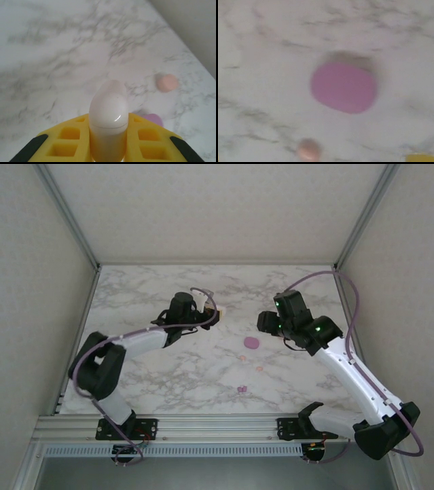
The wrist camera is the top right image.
For a 3 centimeters opening, is the purple case at [344, 85] narrow enough? Yes or no?

no

How far into the scene is the purple case at [344, 85], counting from the camera (centimetres)?

30.7

